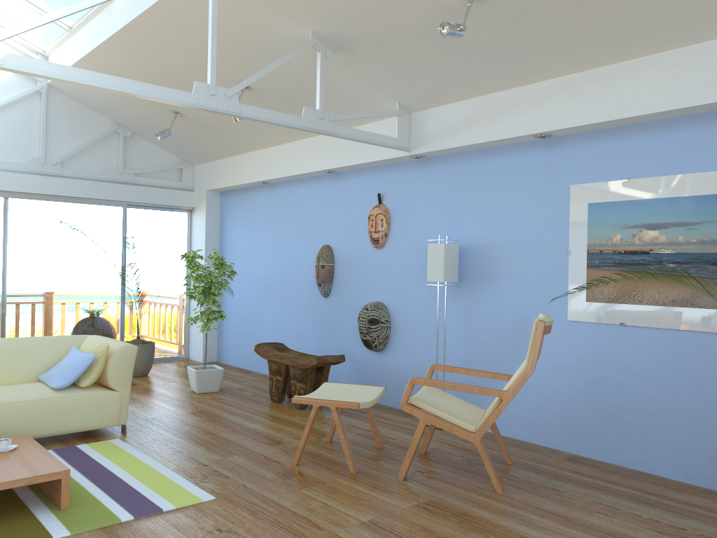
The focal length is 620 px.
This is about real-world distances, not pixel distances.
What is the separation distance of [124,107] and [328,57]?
3373 mm

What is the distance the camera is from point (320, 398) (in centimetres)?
387

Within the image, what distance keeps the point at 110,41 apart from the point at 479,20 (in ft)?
11.4

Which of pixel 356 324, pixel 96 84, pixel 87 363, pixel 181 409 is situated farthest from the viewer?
pixel 356 324

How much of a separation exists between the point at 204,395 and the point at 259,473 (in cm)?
238

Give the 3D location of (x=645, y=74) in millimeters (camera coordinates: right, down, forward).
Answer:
(1727, -1167, 3730)

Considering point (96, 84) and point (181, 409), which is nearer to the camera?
point (96, 84)

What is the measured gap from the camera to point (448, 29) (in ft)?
11.7

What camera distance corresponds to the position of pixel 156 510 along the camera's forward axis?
10.2 ft

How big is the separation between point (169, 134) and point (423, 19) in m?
3.61

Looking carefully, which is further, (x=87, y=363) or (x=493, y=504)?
(x=87, y=363)

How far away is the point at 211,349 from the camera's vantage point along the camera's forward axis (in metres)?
7.99

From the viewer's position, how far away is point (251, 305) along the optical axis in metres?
7.42

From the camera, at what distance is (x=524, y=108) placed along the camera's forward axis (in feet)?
14.3

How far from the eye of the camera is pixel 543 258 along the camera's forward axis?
14.6ft

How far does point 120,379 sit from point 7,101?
13.2ft

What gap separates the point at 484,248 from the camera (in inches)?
191

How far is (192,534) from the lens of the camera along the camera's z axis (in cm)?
286

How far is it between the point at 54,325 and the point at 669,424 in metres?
6.31

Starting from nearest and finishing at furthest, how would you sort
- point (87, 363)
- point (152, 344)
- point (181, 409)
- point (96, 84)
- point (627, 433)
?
point (96, 84) → point (627, 433) → point (87, 363) → point (181, 409) → point (152, 344)

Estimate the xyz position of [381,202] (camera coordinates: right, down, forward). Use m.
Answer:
(0.21, -0.61, 5.74)

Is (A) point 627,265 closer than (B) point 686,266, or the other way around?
(B) point 686,266

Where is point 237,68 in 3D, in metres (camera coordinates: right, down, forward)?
(-1.04, -1.73, 5.36)
